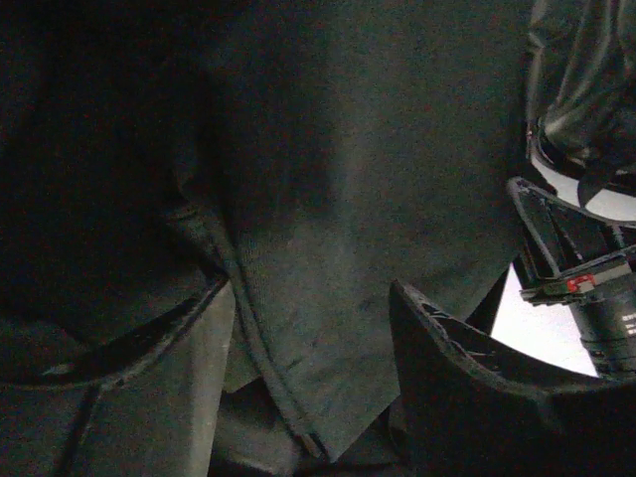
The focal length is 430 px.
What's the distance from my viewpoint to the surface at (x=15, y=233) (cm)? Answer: Approx. 13.0 cm.
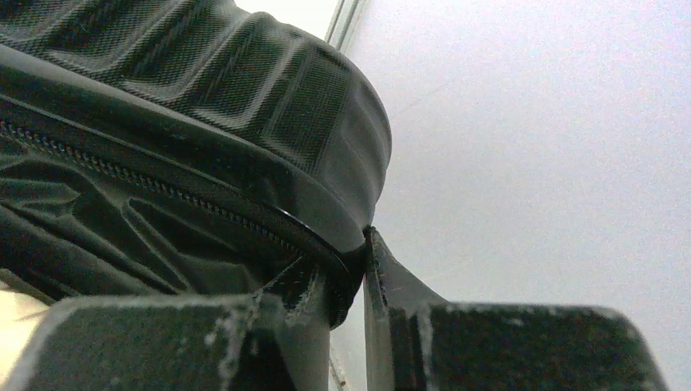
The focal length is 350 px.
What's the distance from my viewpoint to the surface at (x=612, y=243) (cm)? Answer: Approx. 28.0 cm.
